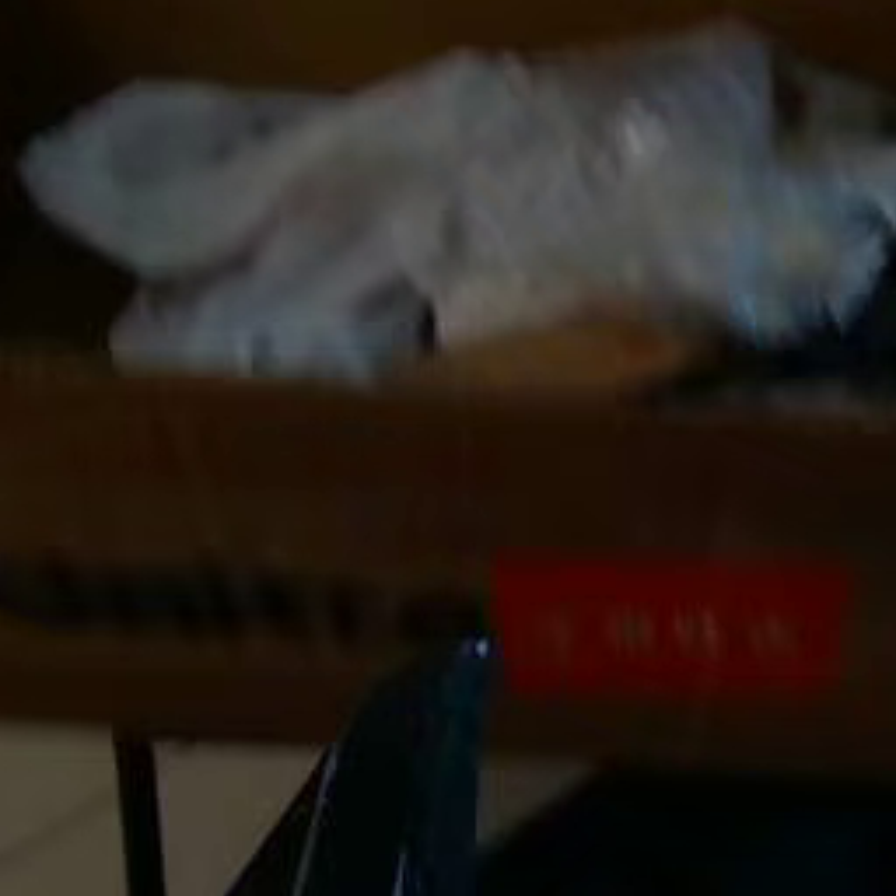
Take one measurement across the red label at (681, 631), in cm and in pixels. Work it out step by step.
Physical size ≈ 9.7 cm
Edge pixels: (491, 628), (848, 634)
Size in pixels = √((848 − 491)² + (634 − 628)²) = 357 px
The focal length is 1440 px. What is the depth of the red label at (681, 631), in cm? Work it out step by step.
Distance from the camera = focal length × physical size ÷ size in pixels = 1440 × 9.7 ÷ 357 = 39.1 cm
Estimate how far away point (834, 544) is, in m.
0.357
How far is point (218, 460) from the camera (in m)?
0.346
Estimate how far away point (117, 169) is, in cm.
55.0
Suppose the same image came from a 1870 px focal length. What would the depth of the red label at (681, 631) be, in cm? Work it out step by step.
Distance from the camera = focal length × physical size ÷ size in pixels = 1870 × 9.7 ÷ 357 = 50.8 cm
